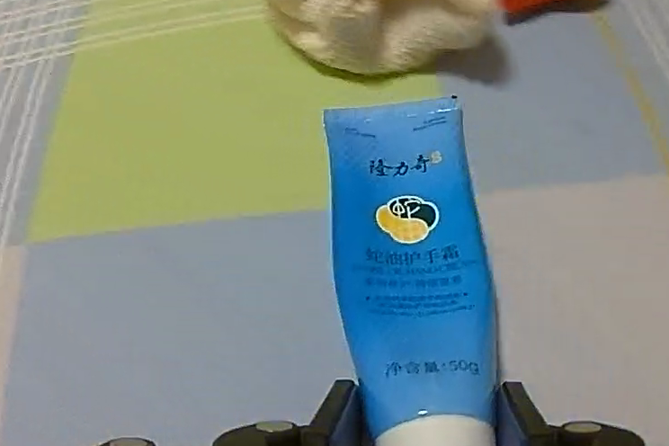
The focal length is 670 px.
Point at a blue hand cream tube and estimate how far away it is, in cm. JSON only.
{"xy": [411, 268], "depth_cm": 16.5}
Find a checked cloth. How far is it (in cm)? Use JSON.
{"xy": [164, 133], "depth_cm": 22.2}
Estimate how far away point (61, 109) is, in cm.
23.0
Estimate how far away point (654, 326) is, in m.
0.18
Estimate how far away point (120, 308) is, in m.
0.19
